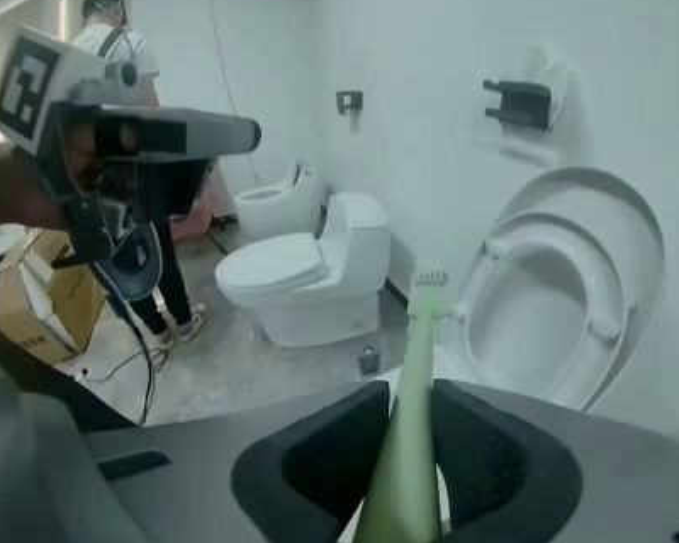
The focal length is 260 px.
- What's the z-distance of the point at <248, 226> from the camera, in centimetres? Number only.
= 188.0
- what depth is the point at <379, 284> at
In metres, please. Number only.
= 1.148
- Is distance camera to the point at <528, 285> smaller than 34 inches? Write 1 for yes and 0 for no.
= 1
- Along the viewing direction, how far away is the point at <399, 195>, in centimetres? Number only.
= 122.2
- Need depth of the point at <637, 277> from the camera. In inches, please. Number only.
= 8.4
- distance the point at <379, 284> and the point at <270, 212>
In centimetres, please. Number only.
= 105.3
